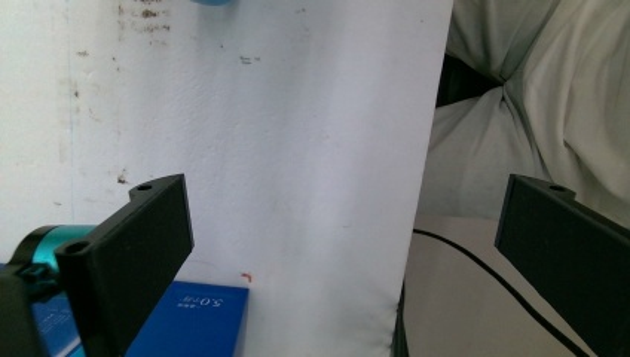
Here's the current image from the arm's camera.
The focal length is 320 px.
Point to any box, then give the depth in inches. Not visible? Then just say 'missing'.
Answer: [201, 320], 9 inches
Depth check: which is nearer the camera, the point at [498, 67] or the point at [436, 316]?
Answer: the point at [498, 67]
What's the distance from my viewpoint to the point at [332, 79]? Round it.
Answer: about 10 inches
